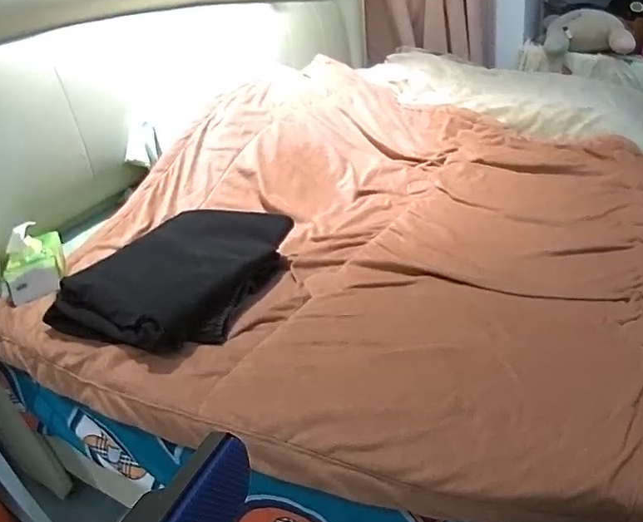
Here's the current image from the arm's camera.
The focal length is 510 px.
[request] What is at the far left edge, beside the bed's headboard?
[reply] It is a green and white pack of tissues.
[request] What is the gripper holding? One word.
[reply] Nothing
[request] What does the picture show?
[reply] A bed with an orange cover, with a folded black cloth item and a tissue pack lying on it.
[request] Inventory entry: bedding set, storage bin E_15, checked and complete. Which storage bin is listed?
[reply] Bin E_15
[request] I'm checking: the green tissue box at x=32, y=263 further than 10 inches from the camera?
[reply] Yes
